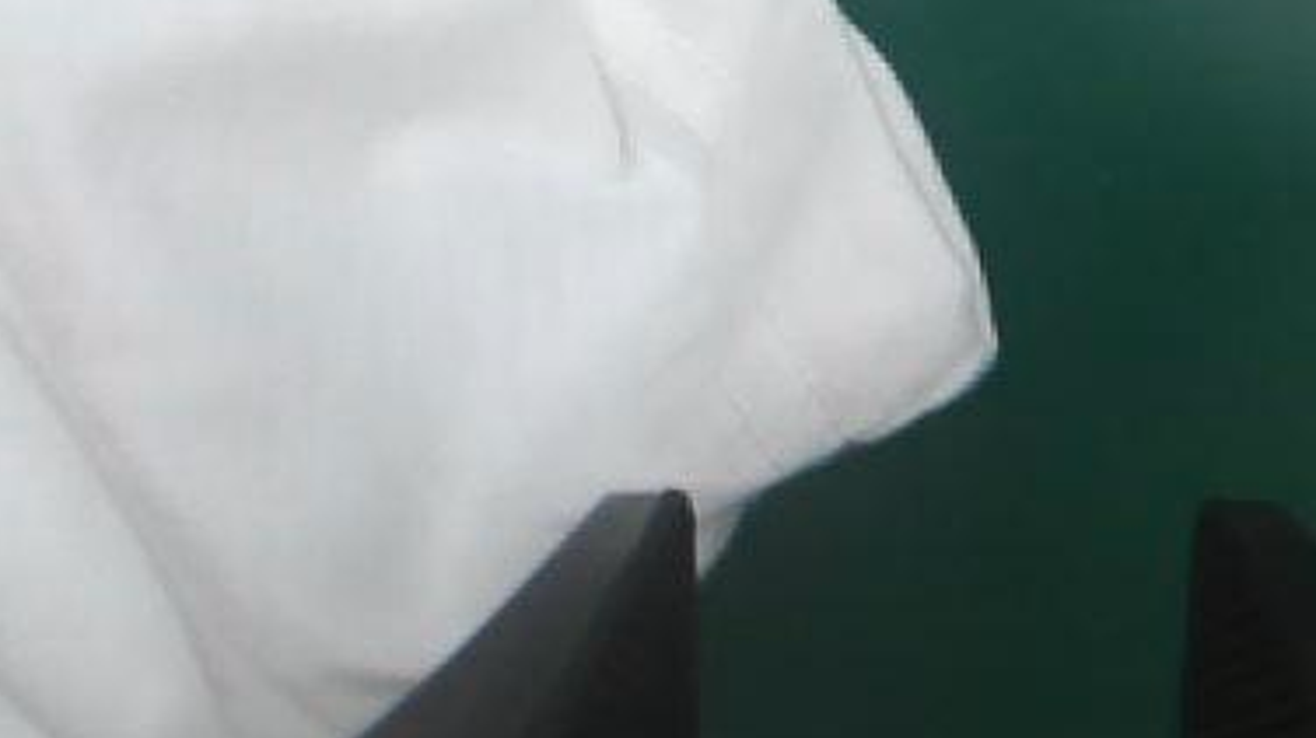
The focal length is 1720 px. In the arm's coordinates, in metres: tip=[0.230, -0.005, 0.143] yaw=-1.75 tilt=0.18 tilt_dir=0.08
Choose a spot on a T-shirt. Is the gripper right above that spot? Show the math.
T-shirt: pixel (225, 106)
Spot straight below the gripper: (958, 380)
Offset right in the image ≈ -0.068 m
Offset up in the image ≈ 0.029 m
Image right, in the arm's axes = (cos(yaw), sin(yaw)) = (cos(-1.75), sin(-1.75)) = (-0.178, -0.984)
Image up, in the arm's axes = (-sin(yaw), cos(yaw)) = (0.984, -0.178)
Move = offset right * image right + offset up * image up = -0.068 * (-0.178, -0.984) + 0.029 * (0.984, -0.178) = (0.041, 0.062) m
New position = tip + move = (0.230, -0.005) + (0.041, 0.062) = (0.271, 0.057) m
Distance to move = sqrt(0.041^2 + 0.062^2) = 0.074 m
Lined up (within 0.02 m)? 0.074 >= 0.02, so no
